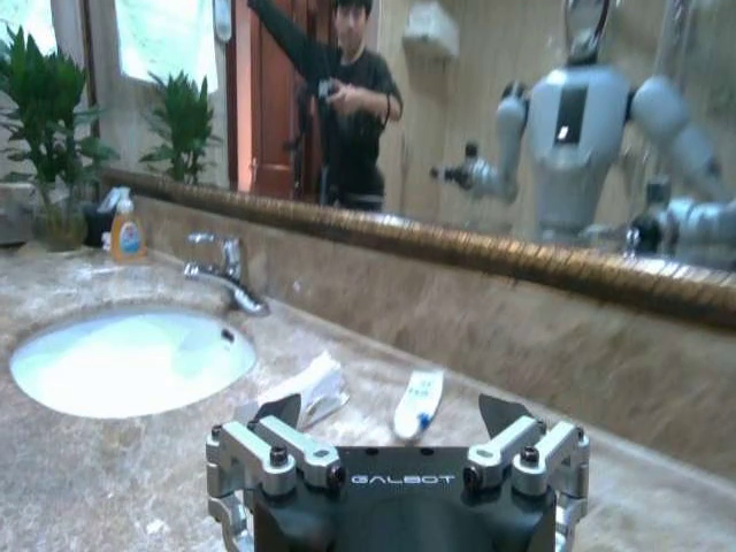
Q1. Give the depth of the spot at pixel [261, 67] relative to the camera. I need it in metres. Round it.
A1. The depth is 2.63 metres.

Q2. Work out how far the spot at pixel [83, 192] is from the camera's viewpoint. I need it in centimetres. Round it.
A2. Around 119 centimetres.

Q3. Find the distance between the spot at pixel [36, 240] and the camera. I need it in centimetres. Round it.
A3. Depth: 113 centimetres.

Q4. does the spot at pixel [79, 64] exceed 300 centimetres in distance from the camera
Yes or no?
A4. No.

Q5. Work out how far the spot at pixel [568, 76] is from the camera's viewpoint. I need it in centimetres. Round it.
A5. Around 118 centimetres.

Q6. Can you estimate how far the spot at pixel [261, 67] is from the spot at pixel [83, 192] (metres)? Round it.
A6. 1.71 metres

